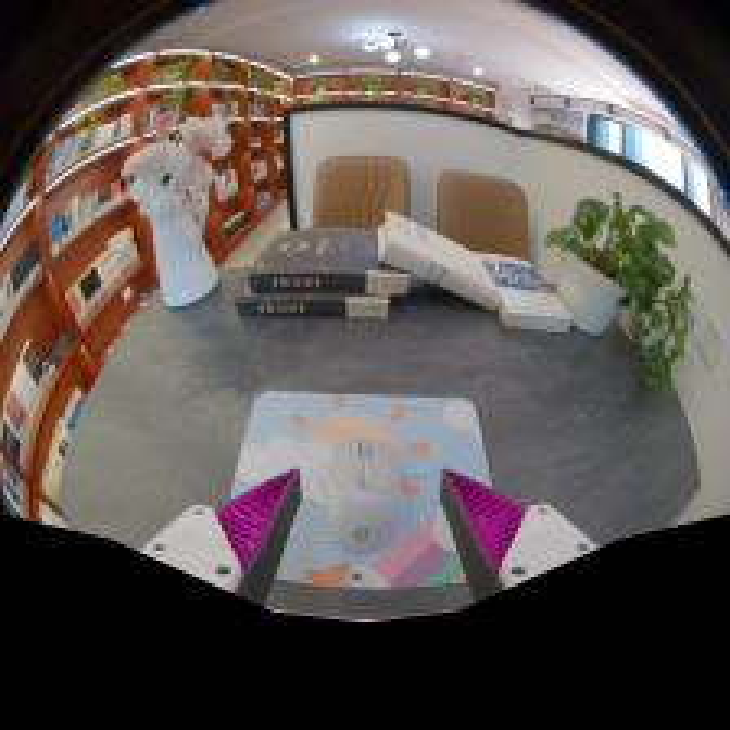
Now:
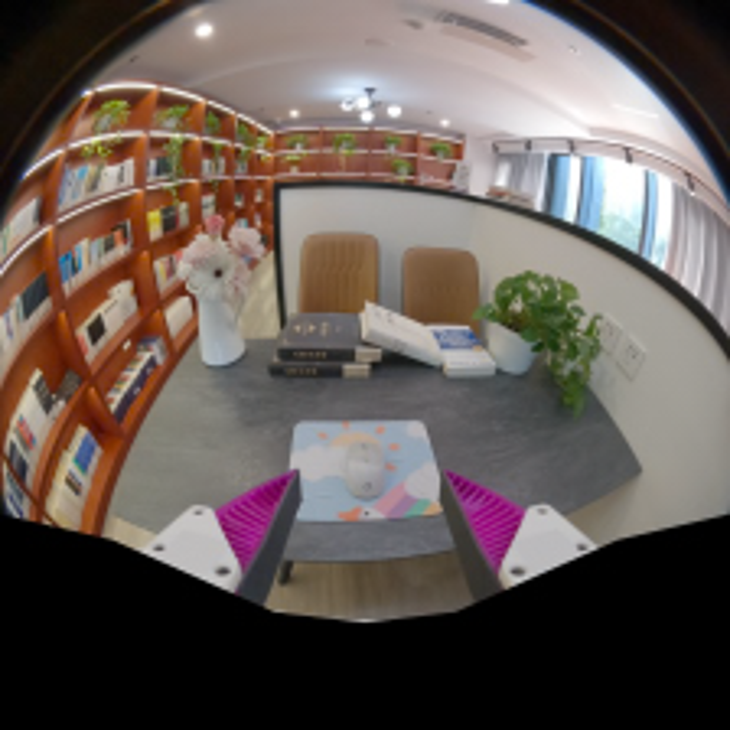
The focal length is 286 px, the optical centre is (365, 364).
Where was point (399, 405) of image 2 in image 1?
[433, 369]
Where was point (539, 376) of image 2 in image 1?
[615, 343]
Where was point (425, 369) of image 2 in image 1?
[473, 313]
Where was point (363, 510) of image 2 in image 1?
[352, 570]
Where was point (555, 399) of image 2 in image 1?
[636, 377]
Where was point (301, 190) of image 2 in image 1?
[315, 113]
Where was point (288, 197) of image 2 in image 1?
[300, 121]
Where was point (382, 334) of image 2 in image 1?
[411, 252]
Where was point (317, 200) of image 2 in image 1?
[335, 123]
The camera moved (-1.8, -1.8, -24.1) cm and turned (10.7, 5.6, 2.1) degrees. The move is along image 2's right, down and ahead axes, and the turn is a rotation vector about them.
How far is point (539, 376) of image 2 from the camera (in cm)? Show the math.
Same point in image 1: (615, 343)
Lens distortion: too large to triangulate
Depth ≈ 70.0 cm
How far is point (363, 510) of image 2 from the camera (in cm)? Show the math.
Same point in image 1: (352, 570)
Lens distortion: too large to triangulate
Depth ≈ 39.9 cm
